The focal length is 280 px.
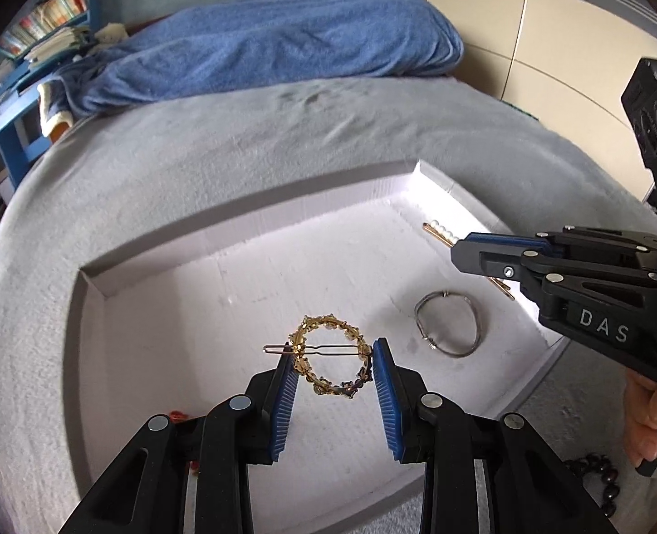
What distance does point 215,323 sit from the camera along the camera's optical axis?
0.521ft

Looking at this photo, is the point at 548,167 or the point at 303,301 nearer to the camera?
the point at 303,301

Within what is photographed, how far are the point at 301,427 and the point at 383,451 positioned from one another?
42 mm

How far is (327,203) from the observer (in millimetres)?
217

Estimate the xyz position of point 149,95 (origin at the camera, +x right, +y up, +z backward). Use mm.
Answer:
(-501, 482, -550)

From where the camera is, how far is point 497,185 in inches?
11.26

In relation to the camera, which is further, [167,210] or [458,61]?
[458,61]

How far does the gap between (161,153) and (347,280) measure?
0.34 meters

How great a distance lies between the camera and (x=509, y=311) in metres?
0.17

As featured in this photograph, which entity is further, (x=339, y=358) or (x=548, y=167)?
(x=548, y=167)

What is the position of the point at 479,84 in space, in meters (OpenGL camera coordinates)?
(0.833, 1.045, -1.155)

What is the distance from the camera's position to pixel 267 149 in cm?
31.7

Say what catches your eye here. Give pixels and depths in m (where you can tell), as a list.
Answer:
- grey bed cover [246, 139]: 0.338 m
- blue blanket [269, 44]: 0.592 m
- shallow white tray [229, 226]: 0.189 m
- hairpin [440, 232]: 0.215 m
- silver ring-shaped bracelet [449, 324]
- round gold hair clip [330, 362]: 0.145 m

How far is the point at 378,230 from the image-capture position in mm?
213

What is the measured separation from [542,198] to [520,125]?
0.39 m

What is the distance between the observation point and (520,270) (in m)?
0.10

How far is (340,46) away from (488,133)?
542 millimetres

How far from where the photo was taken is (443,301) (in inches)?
6.74
